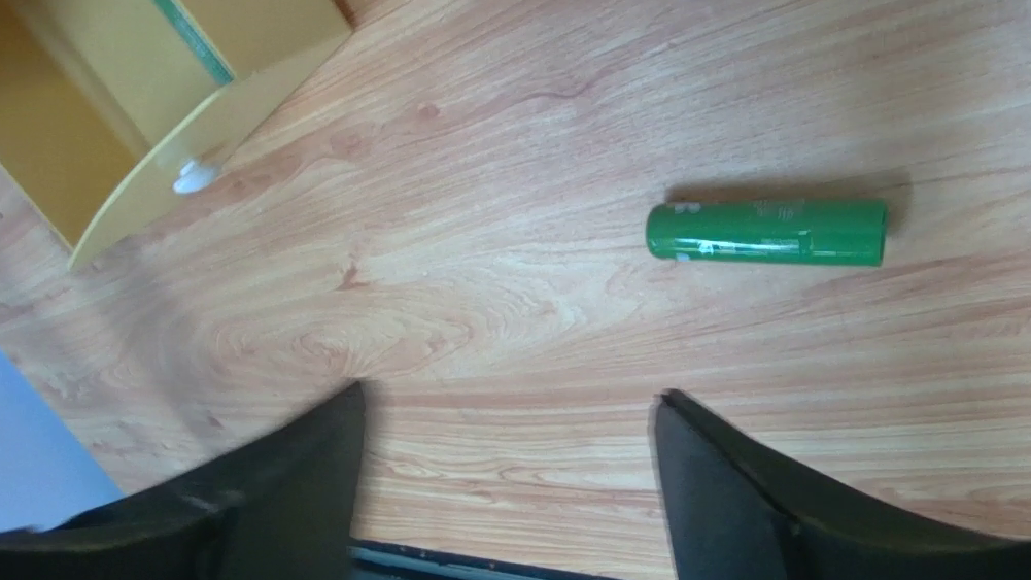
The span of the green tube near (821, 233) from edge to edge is 2cm.
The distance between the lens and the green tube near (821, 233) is 19cm.
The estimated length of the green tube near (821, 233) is 7cm.
